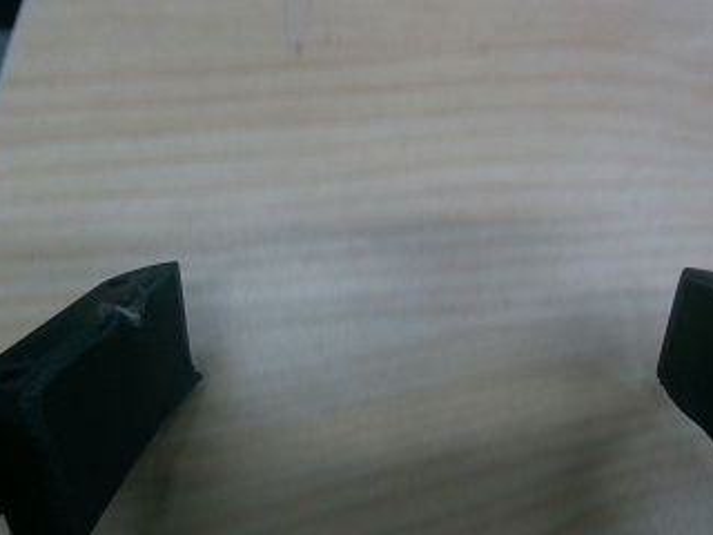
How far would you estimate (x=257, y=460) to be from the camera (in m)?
0.09

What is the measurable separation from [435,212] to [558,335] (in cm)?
4.0

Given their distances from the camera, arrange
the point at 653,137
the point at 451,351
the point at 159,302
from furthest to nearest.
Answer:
1. the point at 653,137
2. the point at 451,351
3. the point at 159,302

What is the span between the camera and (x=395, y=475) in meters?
0.09

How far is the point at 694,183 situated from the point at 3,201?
173mm

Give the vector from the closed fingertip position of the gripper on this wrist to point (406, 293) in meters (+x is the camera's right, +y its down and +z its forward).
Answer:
(-0.004, -0.002, -0.004)

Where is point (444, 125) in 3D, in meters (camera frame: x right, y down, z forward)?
(0.024, -0.038, 0.129)

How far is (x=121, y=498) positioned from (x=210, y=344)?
3.2 centimetres

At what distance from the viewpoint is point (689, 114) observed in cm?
13.1

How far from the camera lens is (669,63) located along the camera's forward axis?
5.51 inches

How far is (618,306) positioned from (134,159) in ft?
0.40

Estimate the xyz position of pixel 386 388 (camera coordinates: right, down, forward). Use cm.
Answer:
(0.6, 2.5, 9.9)

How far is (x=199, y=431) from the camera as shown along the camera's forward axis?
0.317 feet

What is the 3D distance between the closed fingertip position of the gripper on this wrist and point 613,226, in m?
0.05

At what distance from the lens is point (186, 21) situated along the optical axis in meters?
0.15

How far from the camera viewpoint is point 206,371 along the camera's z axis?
0.10 meters

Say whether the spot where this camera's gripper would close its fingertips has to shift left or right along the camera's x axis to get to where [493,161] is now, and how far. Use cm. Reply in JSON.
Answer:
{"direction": "right", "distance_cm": 2.1}

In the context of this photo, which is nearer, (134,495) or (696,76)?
(134,495)

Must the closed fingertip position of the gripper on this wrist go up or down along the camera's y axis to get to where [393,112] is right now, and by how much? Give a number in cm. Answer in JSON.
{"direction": "up", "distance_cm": 5.0}

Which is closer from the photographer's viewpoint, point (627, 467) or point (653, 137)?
point (627, 467)

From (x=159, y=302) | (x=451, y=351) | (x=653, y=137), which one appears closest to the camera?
(x=159, y=302)

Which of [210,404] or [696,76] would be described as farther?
[696,76]

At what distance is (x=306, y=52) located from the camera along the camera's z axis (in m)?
0.14

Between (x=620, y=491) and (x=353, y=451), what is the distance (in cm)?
5.2

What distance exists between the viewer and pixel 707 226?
11.5cm

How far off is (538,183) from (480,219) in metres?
0.02

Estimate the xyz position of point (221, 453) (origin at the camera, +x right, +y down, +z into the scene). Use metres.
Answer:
(-0.026, 0.036, 0.095)
